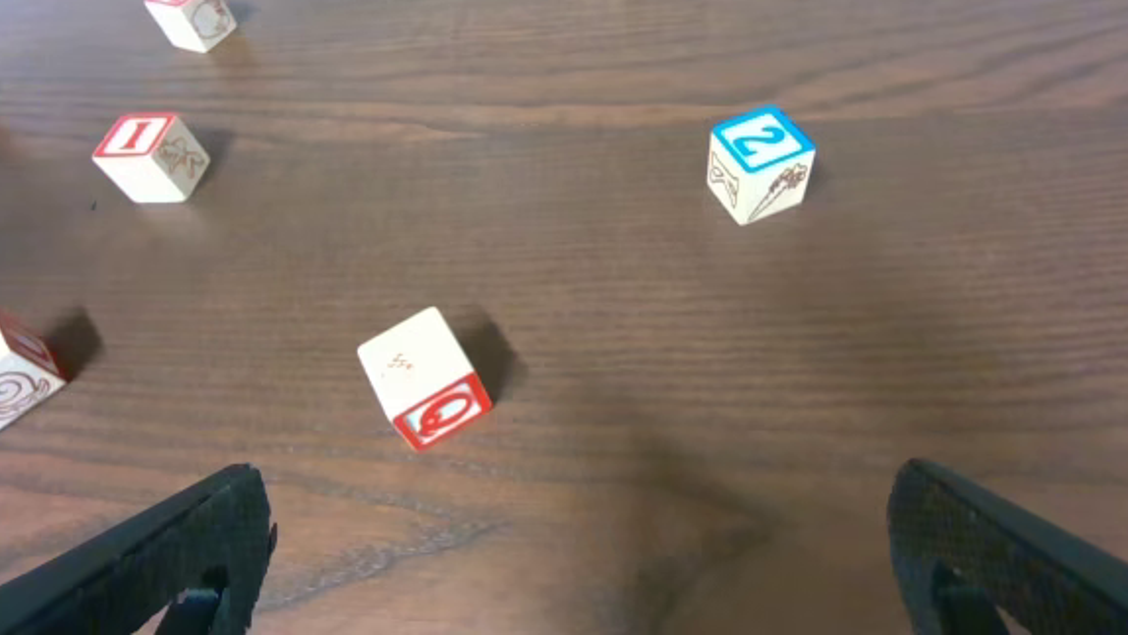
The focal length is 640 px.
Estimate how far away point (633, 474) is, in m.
0.205
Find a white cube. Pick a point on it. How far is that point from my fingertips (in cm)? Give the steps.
Where the fingertips would meet: pixel (568, 512), depth ≈ 9.5 cm
White cube: pixel (761, 156), depth ≈ 23.8 cm
Forward = object depth − fingertip depth = 23.8 − 9.5 = 14.3 cm
Right of the fingertips ≈ 7.2 cm
Down from the fingertips ≈ -8.0 cm
Straight-line distance = √(forward² + right² + down²) = √(14.3² + 7.2² + (-8.0)²) = 17.9 cm
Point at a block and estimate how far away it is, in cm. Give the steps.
Pixel: (421, 372)
Opposite edges: (393, 326), (452, 433)
Size in the image = √((452 − 393)² + (433 − 326)²) = 122 px
Physical size ≈ 4.1 cm
Distance from the camera = focal length × physical size / size in the image = 640 × 4.1 / 122 = 21.5 cm
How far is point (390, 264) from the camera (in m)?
0.268
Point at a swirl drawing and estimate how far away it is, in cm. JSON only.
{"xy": [6, 396], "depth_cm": 23.3}
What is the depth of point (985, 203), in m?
0.252
